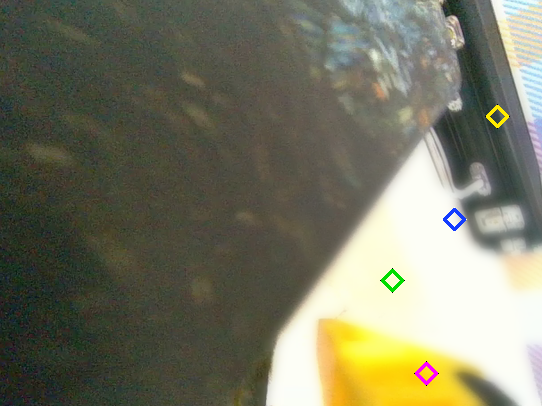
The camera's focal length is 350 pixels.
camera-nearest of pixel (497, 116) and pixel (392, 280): Pixel (392, 280).
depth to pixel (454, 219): 36.1 cm.
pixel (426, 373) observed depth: 6.5 cm.
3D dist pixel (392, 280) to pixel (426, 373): 16.3 cm.
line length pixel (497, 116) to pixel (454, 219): 10.6 cm.
